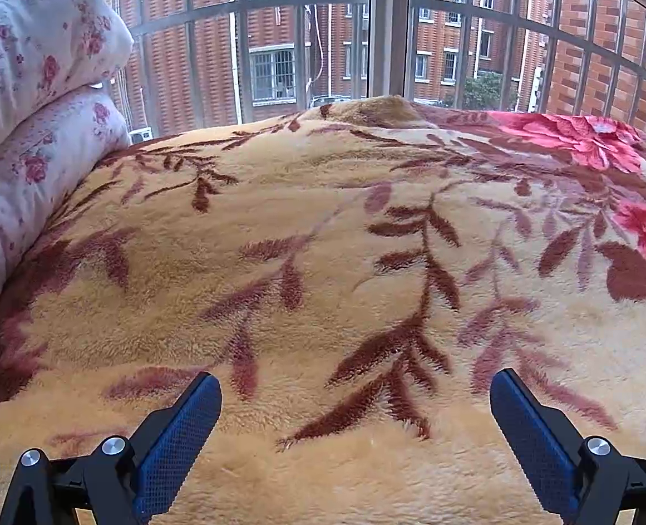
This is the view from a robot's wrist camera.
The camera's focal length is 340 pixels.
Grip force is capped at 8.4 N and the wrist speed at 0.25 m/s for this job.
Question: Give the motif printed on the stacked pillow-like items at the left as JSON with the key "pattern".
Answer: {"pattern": "floral"}

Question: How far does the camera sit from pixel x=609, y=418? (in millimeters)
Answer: 113

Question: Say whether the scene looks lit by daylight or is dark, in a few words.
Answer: Lit by daylight

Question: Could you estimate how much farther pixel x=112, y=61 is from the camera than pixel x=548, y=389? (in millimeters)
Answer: 243

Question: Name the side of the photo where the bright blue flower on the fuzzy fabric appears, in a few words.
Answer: Right side, but it's pinkish-red, not blue

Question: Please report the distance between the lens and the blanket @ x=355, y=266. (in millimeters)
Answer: 227

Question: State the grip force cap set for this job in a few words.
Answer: 8.4 N

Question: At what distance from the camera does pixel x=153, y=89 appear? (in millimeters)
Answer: 596

